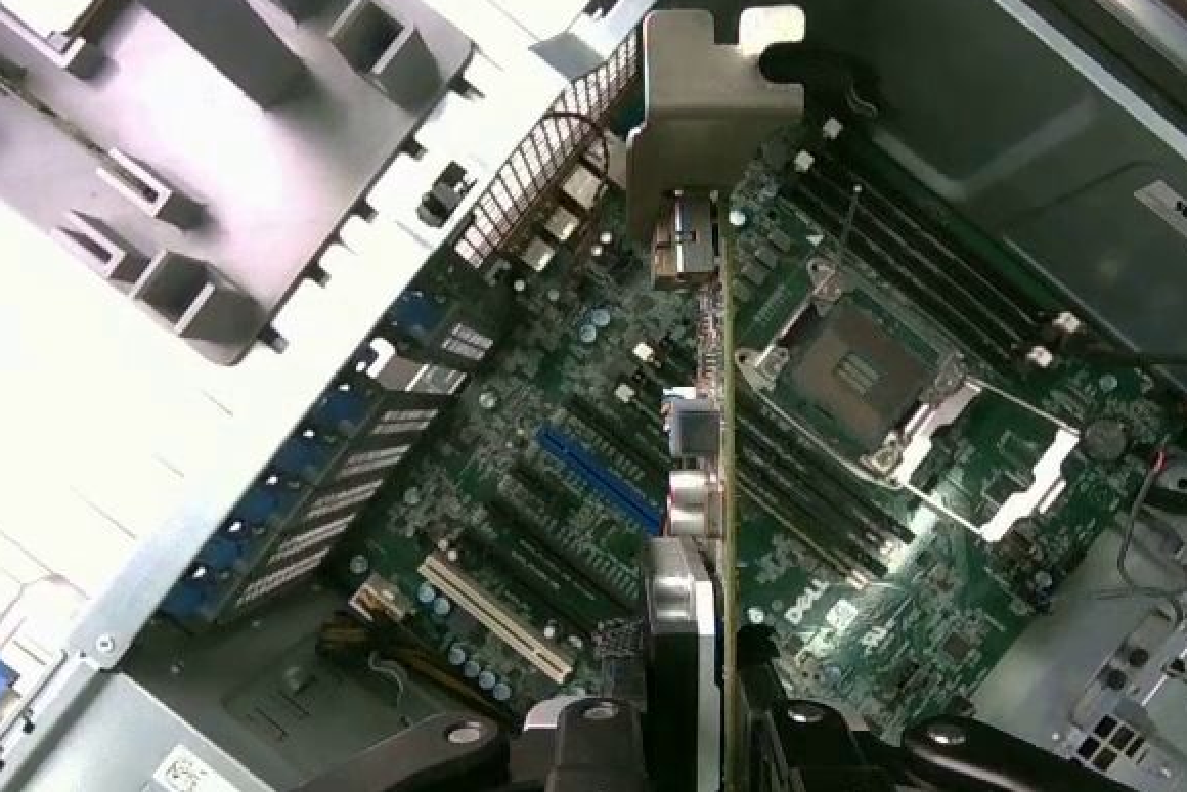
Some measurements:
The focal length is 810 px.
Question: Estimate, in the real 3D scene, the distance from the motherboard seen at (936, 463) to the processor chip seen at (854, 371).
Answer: The distance of the motherboard seen at (936, 463) from the processor chip seen at (854, 371) is about 6.0 centimeters.

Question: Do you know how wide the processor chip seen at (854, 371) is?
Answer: For the processor chip seen at (854, 371), the width is 5.7 centimeters.

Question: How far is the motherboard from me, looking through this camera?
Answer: The motherboard lies at roughly 38.7 centimeters from the camera.

